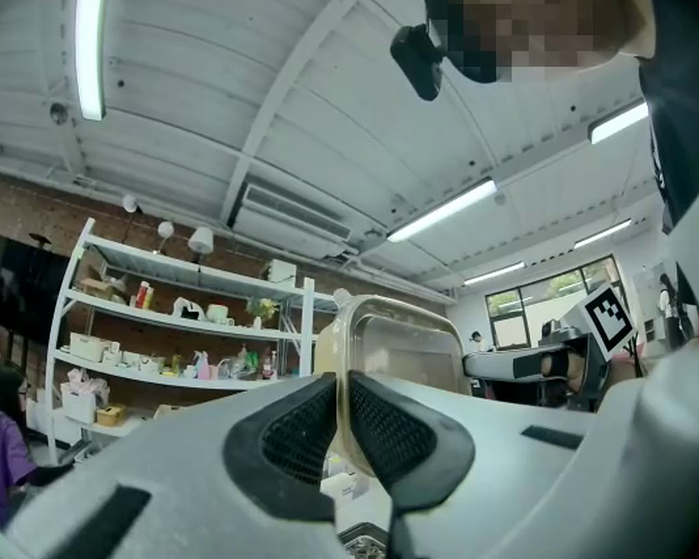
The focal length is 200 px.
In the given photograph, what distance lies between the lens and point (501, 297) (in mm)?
4650

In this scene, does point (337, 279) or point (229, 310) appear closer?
point (229, 310)

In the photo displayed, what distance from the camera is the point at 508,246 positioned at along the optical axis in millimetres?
2984

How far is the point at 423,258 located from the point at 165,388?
13.287 ft

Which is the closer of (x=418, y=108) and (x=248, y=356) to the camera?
(x=418, y=108)

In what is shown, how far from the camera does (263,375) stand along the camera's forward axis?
151.0 cm

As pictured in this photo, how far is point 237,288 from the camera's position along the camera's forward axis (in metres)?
1.698

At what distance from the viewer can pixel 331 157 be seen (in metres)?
1.602

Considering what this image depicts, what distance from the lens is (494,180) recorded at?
1.452m

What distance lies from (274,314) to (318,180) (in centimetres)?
157.8

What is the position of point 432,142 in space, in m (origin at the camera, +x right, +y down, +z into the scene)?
(0.725, -1.170, 1.432)

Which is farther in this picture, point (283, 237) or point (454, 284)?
point (454, 284)

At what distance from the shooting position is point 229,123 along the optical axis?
1.156 meters

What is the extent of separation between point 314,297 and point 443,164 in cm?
181.0

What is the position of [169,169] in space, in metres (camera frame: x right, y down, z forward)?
(-1.813, -1.121, 1.401)

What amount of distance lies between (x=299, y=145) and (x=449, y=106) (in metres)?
1.247

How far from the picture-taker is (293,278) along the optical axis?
188.1cm

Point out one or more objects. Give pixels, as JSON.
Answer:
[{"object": "container", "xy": [402, 346]}]
